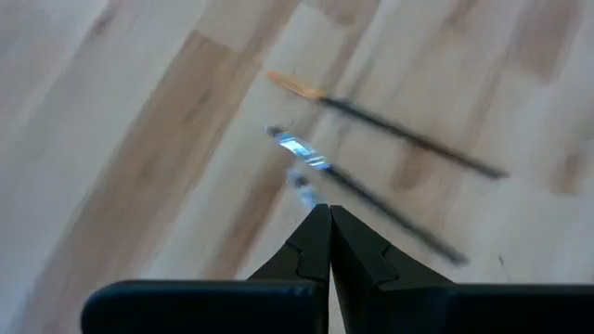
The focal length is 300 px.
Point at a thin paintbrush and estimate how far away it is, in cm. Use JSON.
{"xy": [318, 96], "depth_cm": 18.1}
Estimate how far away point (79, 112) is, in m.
0.154
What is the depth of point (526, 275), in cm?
20.2
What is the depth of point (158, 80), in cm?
16.3
